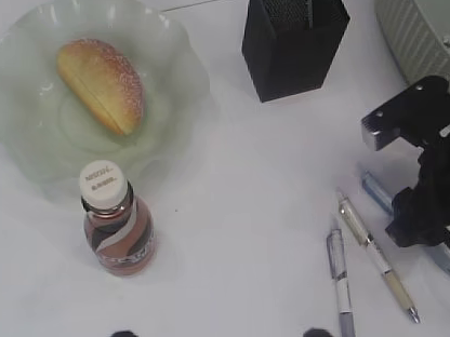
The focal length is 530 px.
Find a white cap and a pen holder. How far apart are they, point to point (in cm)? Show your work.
White cap: at (103, 180), depth ≈ 36.5 cm
Pen holder: at (314, 30), depth ≈ 48.3 cm
Gap in the image plane ≈ 22.2 cm
Depth gap = 48.3 − 36.5 = 11.8 cm
Straight-line distance = √(gap in the image plane² + depth gap²) = √(22.2² + 11.8²) = 25.1 cm
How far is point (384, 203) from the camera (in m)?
0.542
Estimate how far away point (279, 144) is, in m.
0.566
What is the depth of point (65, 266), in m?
0.512
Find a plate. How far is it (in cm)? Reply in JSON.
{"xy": [30, 111], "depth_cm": 54.6}
